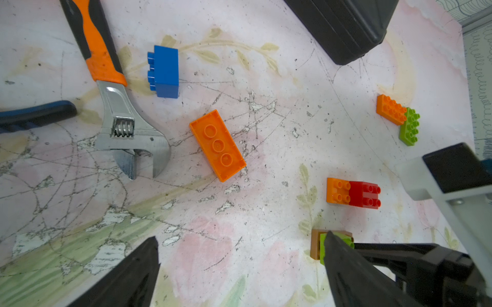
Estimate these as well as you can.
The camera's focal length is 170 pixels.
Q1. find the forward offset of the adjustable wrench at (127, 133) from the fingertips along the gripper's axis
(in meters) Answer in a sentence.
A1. In the pointing direction, the distance still to close between the jaws and the adjustable wrench at (127, 133) is 0.075 m.

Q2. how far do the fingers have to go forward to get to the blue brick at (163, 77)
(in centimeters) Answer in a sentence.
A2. The along-axis distance from the fingertips to the blue brick at (163, 77) works out to 9.3 cm.

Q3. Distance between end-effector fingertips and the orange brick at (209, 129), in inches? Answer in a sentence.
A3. From the fingertips, the distance to the orange brick at (209, 129) comes to 4.4 in.

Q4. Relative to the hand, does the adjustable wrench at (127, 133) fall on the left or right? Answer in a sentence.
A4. Compared with the jaws, the adjustable wrench at (127, 133) is off to the left.

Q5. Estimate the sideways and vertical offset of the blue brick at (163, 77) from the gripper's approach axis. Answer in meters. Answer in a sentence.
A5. The in-plane displacement from the gripper axis to the blue brick at (163, 77) amounts to 0.067 m to the left and 0.073 m up.

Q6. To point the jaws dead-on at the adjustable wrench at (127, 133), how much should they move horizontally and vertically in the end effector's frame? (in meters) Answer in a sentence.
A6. The sideways and vertical offset from the gripper's axis to the adjustable wrench at (127, 133) is 0.098 m to the left and 0.033 m up.

